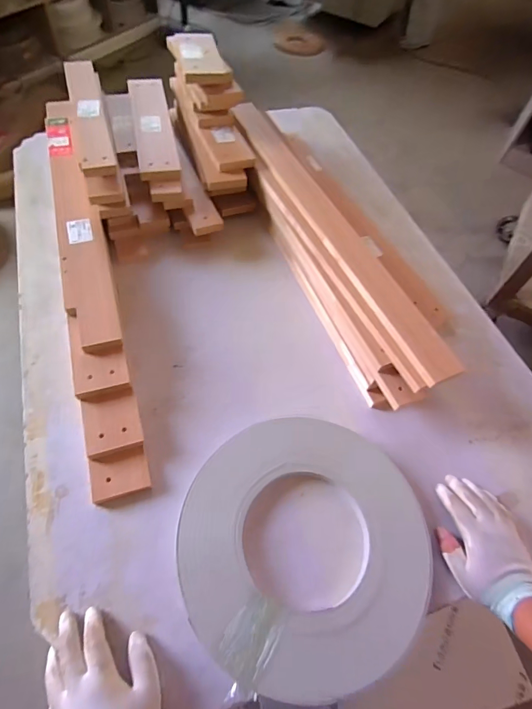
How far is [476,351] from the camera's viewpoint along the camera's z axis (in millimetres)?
731

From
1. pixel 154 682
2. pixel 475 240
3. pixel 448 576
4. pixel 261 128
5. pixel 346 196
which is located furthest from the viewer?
pixel 475 240

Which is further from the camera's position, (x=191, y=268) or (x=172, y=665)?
(x=191, y=268)

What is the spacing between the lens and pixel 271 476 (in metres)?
0.561

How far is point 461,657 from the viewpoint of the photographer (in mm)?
726

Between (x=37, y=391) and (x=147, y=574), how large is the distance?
0.329 meters

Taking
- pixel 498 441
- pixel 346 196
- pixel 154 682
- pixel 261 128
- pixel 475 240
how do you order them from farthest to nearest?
pixel 475 240 → pixel 346 196 → pixel 261 128 → pixel 498 441 → pixel 154 682

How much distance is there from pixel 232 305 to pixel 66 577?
49.4cm

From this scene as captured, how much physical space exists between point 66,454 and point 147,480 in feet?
0.409

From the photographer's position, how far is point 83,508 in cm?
53.4

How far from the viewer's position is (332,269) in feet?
2.240

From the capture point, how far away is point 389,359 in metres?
0.606

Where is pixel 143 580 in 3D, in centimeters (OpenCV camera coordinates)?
(-15.7, 28.9, 50.2)

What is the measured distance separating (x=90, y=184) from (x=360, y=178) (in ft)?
2.108

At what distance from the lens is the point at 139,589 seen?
19.48 inches

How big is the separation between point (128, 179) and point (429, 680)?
110.7 cm

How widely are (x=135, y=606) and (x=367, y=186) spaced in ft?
3.200

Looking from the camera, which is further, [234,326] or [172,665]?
[234,326]

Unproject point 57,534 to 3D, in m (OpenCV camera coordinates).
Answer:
(-0.274, 0.237, 0.516)

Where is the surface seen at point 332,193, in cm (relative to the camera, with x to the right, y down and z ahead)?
(15.7, -38.0, 92.5)

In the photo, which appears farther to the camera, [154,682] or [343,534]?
[343,534]

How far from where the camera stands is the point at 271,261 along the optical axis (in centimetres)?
81.6

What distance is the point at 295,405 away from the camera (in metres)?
0.668
